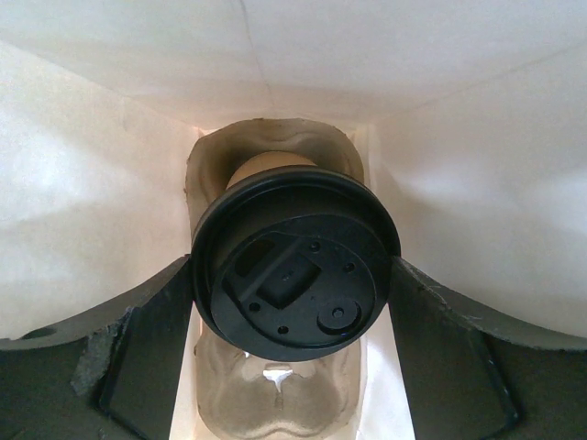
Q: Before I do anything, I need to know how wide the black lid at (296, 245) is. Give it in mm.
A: 78 mm
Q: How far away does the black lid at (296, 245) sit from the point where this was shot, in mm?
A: 129 mm
